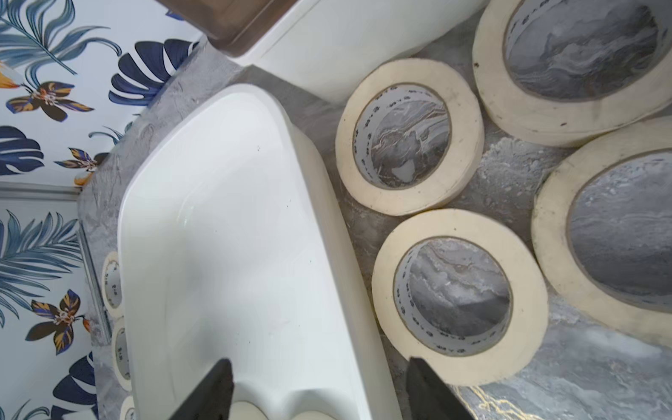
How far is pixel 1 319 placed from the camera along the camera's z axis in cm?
60.2

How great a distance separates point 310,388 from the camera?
308mm

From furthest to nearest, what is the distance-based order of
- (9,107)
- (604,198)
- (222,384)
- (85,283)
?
(85,283) > (9,107) > (604,198) > (222,384)

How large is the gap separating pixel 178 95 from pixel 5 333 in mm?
659

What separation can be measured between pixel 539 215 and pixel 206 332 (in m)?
0.41

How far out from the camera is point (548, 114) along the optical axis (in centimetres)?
18.3

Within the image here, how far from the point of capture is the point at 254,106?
26.8 cm

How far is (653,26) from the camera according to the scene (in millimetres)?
187

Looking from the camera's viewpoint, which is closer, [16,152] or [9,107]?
[9,107]

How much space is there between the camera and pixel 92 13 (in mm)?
396

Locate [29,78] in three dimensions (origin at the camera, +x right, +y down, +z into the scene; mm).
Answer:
(-506, -203, 447)

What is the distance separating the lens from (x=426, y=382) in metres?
0.08

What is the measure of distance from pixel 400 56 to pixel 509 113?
10.2 centimetres

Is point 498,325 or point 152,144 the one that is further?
point 152,144

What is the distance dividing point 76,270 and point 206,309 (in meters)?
0.60

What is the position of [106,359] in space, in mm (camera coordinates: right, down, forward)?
(-516, 314, 613)

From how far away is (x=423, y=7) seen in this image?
204 mm

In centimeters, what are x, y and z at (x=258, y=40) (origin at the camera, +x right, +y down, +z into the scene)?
(-5.0, -10.0, 18.1)

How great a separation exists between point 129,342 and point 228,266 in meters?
0.16

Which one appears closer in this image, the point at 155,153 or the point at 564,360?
the point at 564,360

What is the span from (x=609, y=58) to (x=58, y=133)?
2.784 feet

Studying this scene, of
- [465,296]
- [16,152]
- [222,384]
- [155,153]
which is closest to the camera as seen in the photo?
[222,384]

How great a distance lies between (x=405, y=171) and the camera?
26.5cm
